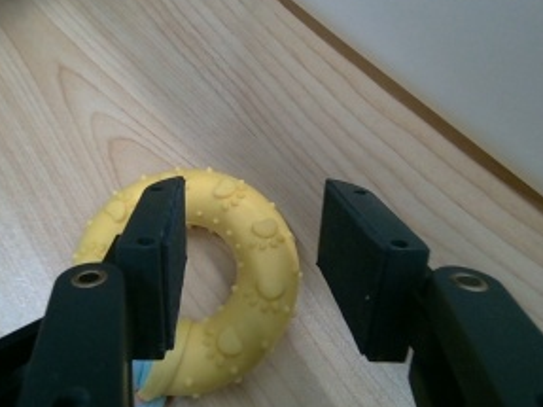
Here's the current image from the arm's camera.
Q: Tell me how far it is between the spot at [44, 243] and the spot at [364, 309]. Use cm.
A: Somewhere around 11.1 cm.
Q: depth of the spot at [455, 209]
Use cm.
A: Around 15.3 cm.
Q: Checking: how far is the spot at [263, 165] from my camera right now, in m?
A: Maybe 0.154 m.
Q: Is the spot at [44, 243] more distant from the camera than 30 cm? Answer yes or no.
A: No
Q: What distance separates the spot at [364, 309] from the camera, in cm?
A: The spot at [364, 309] sits about 8.1 cm away.
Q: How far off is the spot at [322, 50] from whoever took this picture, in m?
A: 0.179 m, roughly.
